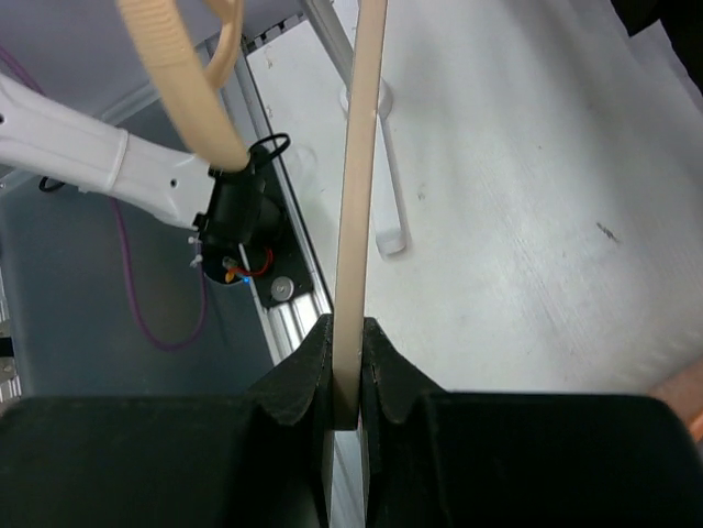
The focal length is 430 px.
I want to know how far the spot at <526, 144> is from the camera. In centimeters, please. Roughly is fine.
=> Approximately 45 cm.
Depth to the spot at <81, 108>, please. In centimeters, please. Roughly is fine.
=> Maybe 65 cm.
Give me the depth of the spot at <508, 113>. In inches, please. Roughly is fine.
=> I'd say 18 in.
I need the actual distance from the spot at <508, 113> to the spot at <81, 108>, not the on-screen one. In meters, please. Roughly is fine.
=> Approximately 0.61 m.
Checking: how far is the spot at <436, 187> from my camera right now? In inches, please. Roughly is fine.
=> I'd estimate 19 in.
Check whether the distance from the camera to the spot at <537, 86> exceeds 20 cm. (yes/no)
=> Yes
